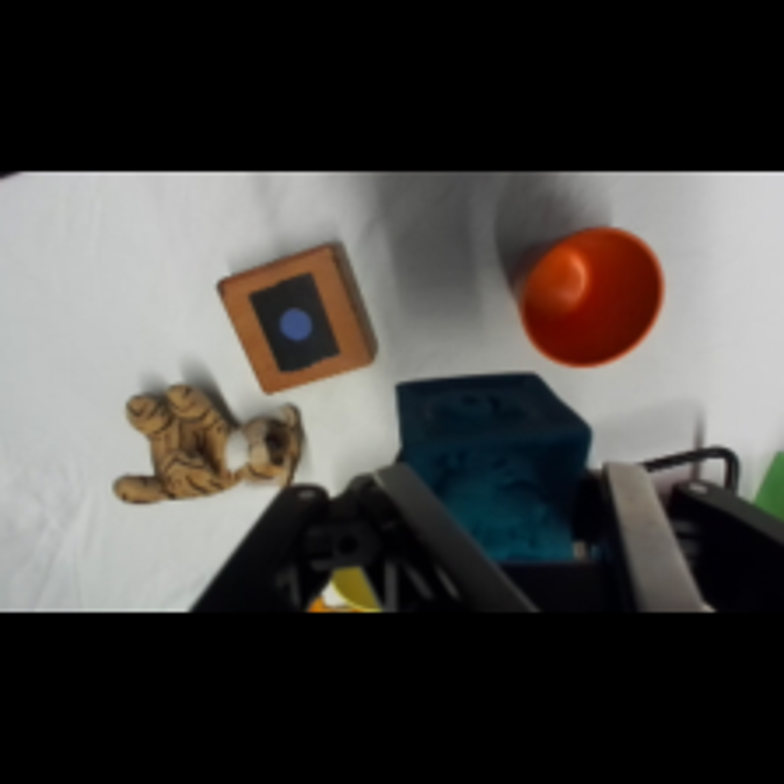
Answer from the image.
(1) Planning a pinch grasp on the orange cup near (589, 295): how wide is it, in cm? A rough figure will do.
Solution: approx. 9 centimeters
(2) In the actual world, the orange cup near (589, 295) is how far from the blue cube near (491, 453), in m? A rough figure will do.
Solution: approx. 0.23 meters
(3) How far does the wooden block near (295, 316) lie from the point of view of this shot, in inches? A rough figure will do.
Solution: approx. 11 inches
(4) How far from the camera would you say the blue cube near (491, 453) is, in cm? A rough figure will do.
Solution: approx. 12 centimeters
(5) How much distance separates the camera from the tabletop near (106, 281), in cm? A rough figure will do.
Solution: approx. 33 centimeters
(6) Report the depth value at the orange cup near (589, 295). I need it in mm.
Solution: approx. 298 millimeters
